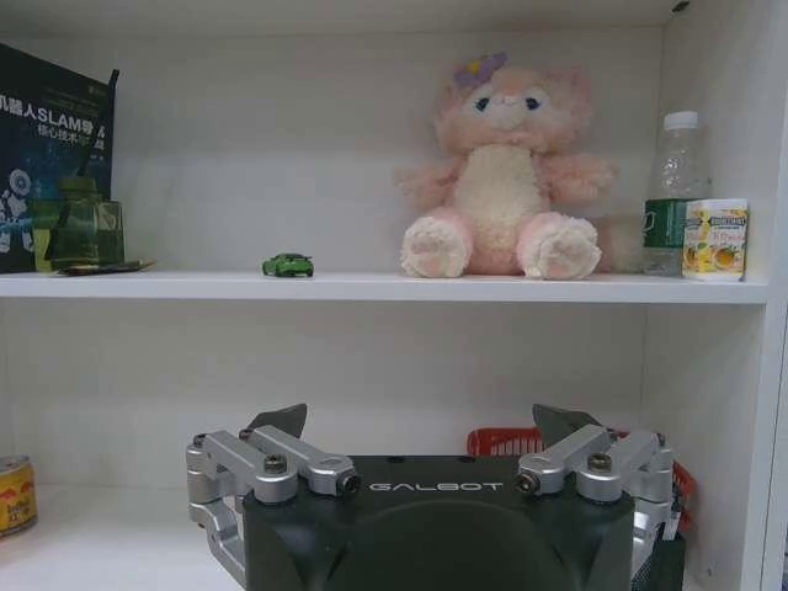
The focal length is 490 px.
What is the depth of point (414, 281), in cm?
46.2
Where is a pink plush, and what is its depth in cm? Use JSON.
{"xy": [507, 122], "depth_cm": 54.8}
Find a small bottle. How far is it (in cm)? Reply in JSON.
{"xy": [680, 179], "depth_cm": 52.1}
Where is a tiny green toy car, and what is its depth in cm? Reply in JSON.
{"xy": [288, 264], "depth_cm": 49.8}
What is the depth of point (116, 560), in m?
0.582
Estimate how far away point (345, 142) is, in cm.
67.4
